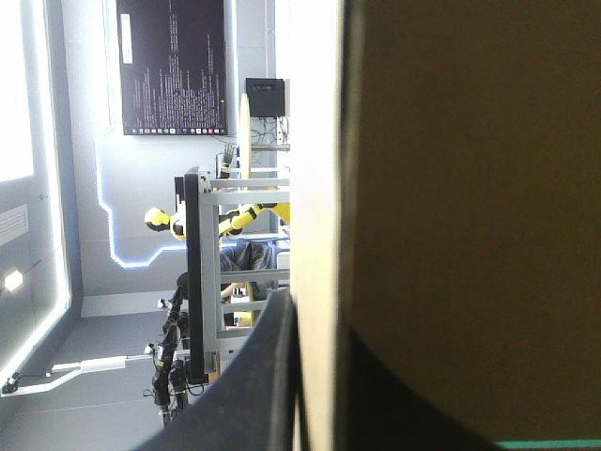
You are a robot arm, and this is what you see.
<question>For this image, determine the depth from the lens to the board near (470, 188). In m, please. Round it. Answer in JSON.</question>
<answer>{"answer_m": 0.08}</answer>
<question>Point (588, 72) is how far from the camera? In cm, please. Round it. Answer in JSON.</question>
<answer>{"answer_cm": 8}</answer>
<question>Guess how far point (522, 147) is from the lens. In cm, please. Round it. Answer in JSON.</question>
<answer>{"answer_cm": 8}</answer>
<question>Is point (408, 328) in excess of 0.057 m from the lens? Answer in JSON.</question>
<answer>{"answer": true}</answer>
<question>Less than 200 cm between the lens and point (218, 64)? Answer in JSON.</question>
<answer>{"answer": false}</answer>
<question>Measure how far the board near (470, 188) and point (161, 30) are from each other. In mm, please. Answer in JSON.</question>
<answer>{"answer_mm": 4606}</answer>
